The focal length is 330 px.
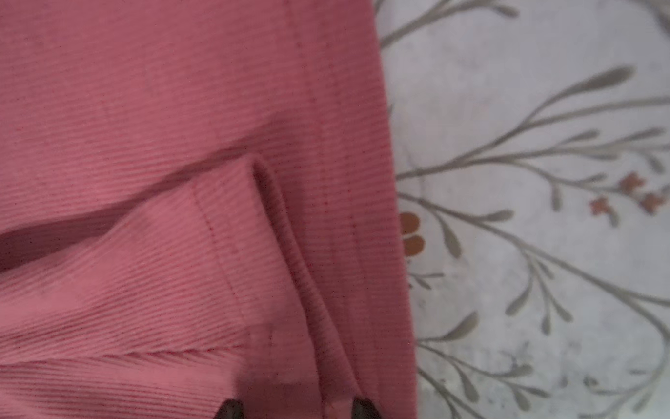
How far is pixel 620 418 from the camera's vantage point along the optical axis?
87 mm

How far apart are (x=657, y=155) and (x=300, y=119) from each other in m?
0.073

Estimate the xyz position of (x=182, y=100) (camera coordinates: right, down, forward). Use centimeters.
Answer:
(-3.6, -2.4, 7.6)

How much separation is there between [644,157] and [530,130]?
2.2cm

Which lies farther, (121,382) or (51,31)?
(121,382)

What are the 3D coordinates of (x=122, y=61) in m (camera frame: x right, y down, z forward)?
(-0.050, -0.032, 0.074)

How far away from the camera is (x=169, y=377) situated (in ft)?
0.302

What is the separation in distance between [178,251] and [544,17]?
0.308 ft

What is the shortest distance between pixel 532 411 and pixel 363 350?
0.155ft

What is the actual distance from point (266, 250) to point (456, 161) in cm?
4.9

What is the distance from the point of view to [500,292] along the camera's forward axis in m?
0.084

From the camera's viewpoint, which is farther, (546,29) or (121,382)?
(121,382)

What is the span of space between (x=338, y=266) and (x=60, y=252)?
78 mm

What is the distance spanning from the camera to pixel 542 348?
0.086m

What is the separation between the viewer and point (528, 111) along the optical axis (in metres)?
0.076

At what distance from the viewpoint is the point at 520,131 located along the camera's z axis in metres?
0.076

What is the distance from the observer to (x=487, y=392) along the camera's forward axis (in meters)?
0.090

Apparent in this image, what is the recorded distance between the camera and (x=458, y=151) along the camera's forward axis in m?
0.079

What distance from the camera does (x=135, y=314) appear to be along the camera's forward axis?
8.7 centimetres

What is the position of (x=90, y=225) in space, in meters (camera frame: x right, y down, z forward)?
(-0.068, 0.004, 0.084)
